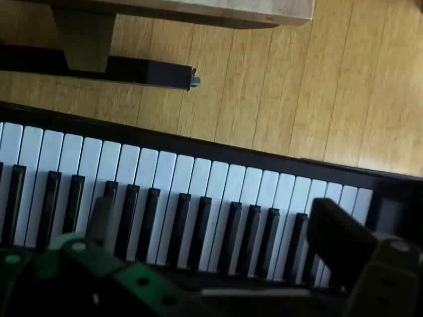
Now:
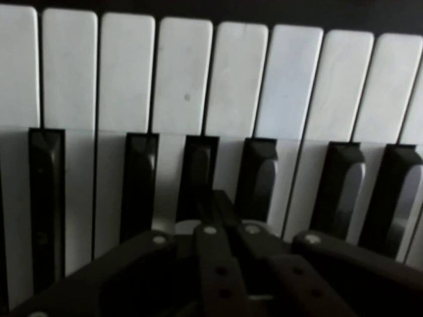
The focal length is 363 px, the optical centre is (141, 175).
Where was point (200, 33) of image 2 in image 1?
[135, 150]
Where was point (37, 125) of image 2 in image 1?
[75, 174]
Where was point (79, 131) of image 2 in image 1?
[90, 178]
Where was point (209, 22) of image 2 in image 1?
[138, 147]
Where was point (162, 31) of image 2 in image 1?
[122, 148]
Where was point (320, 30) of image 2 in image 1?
[175, 154]
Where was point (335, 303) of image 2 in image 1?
on the gripper
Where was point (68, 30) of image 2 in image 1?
[92, 144]
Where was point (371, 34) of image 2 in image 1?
[192, 157]
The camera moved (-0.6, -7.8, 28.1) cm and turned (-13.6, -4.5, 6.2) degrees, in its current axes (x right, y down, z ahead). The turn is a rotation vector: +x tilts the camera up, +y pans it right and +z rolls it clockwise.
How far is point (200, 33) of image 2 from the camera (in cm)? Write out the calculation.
Same point in image 1: (135, 150)
Lens distortion: small
Without the rotation = (135, 150) rotated by (13.6, 4.5, -6.2) degrees = (156, 60)
Parallax in x = 156 − 200 = -44 px
Pixels from centre = 156 − 141 = 15 px
Depth = (focal length × move right − pixels from centre × move ahead) / parallax = (363 × (-0.6) − 15 × 28.1) / (-44) = (-217.8 − 421.5) / (-44) = -639.3 / (-44) = 14.5 cm
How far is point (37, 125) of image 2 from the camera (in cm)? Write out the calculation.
Same point in image 1: (75, 174)
Lens distortion: small
Without the rotation = (75, 174) rotated by (13.6, 4.5, -6.2) degrees = (98, 93)
Parallax in x = 98 − 37 = 61 px
Pixels from centre = 98 − 141 = -43 px
Depth = (focal length × move right − pixels from centre × move ahead) / parallax = (363 × (-0.6) − (-43) × 28.1) / 61 = (-217.8 − (-1208.3)) / 61 = 990.5 / 61 = 16.2 cm
